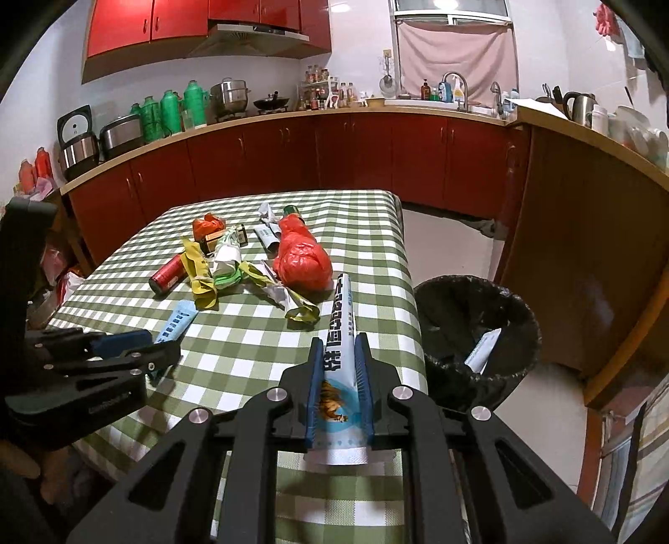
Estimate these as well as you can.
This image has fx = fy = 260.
Could you figure out which of the white printed tube seen at (x=340, y=335) and the black-lined bin seen at (x=477, y=318) is farther away? Tell me briefly. The black-lined bin is further.
Could you figure out which of the spot at pixel (x=241, y=240) and the spot at pixel (x=225, y=371) is farther away? Tell me briefly. The spot at pixel (x=241, y=240) is further.
Could you figure out which of the spot at pixel (x=223, y=111) and the spot at pixel (x=405, y=204) is farther away? Tell me briefly. The spot at pixel (x=405, y=204) is further.
Could you figure out which of the spot at pixel (x=516, y=200) and the spot at pixel (x=259, y=358) is farther away? Tell me briefly. The spot at pixel (x=516, y=200) is further.
Where along the depth axis is the spot at pixel (x=480, y=257), counting from the camera (inches)? Roughly is fine. Tell me briefly. Somewhere near 50 inches.
